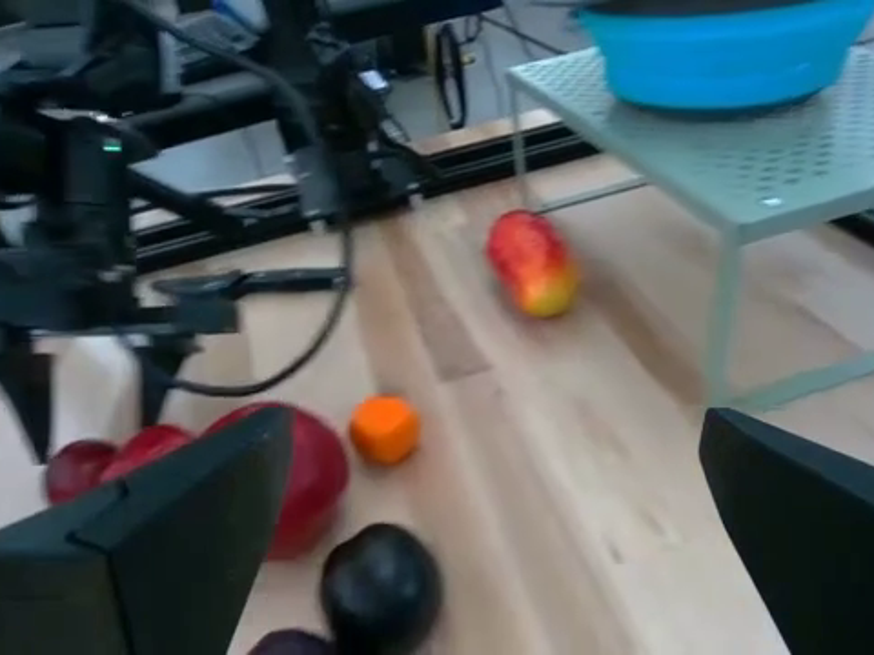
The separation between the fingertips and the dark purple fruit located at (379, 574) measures 17.6 cm.
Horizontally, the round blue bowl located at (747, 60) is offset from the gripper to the right.
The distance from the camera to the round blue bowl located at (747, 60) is 31.4 cm.
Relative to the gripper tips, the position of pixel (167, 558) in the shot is lower.
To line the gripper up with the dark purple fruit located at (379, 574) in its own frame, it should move 3.9 cm left and 13.4 cm down.
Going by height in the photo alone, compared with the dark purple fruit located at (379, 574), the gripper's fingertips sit higher.
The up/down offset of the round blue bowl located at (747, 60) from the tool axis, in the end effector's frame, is 8.1 cm up.
